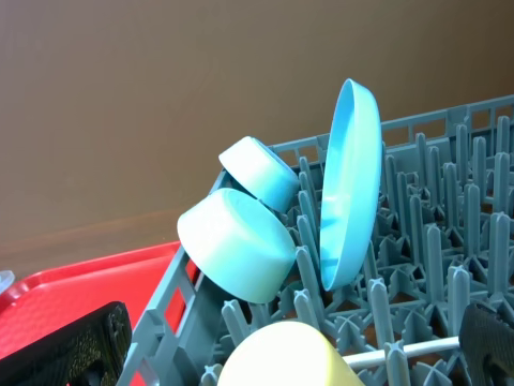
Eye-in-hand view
- depth reading for the small white bowl at column 236, row 239: 11.2 inches
- true width of the small white bowl at column 236, row 239: 4.1 inches
- sensor-to-yellow cup at column 285, row 355 distance: 6.3 inches
